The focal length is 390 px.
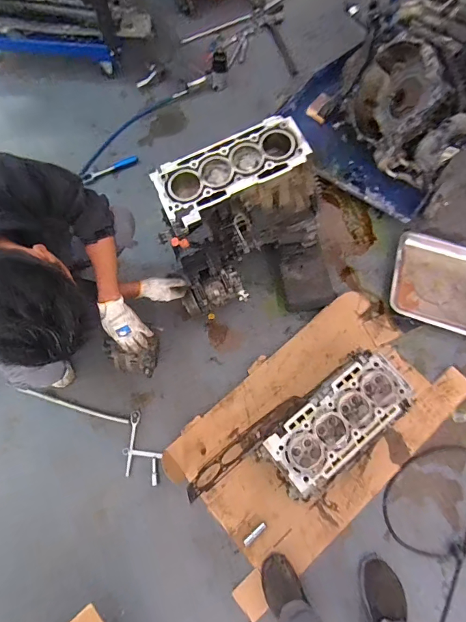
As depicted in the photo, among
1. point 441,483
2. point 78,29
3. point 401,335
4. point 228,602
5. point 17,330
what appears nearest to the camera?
point 17,330

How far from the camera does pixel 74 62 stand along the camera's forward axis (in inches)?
73.36

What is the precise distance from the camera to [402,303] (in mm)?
1443

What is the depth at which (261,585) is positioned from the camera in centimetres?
111.9

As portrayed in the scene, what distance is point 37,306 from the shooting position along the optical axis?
2.203ft

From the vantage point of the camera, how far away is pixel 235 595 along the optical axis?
1.11m

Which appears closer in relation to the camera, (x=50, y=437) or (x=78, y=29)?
(x=50, y=437)

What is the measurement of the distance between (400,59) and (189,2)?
3.927 ft

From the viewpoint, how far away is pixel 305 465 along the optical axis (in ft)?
3.58

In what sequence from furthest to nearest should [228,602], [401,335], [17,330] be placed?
[401,335] → [228,602] → [17,330]

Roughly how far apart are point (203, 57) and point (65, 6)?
0.60 metres

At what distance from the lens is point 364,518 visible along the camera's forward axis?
1.20 meters

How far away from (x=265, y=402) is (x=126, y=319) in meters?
0.53

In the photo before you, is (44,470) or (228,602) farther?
(44,470)

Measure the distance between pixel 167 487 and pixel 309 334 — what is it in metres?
0.69

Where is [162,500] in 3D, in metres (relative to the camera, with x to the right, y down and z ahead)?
(-0.215, 0.576, 1.199)

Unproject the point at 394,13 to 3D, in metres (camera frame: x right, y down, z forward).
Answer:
(0.597, -1.100, 1.458)

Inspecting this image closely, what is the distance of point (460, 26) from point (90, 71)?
152.5cm

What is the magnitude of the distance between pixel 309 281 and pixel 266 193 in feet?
1.17

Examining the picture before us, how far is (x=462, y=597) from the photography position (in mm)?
1128

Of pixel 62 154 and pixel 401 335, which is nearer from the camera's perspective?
pixel 401 335

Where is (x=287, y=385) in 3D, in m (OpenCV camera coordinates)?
(0.185, 0.255, 1.343)

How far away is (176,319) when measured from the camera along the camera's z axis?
1478 mm
